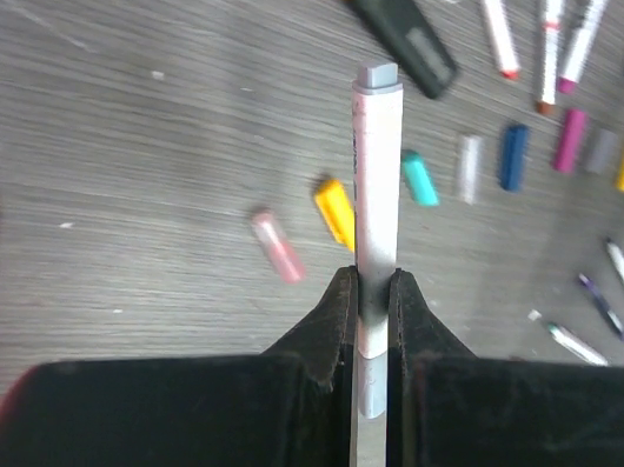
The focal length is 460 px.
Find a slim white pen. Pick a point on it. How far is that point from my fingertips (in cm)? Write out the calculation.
Where the fingertips would meet: pixel (370, 279), depth ≈ 14.9 cm
Slim white pen: pixel (377, 177), depth ≈ 11.8 cm
Ahead = object depth - fingertip depth = 11.8 - 14.9 = -3.1 cm
Right of the fingertips ≈ 0.2 cm
Down from the fingertips ≈ -3.0 cm
Total distance = sqrt(ahead^2 + right^2 + down^2) = sqrt((-3.1)^2 + 0.2^2 + (-3.0)^2) = 4.3 cm
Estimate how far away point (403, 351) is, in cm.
8.2
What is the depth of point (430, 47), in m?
0.23
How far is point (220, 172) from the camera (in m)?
0.21
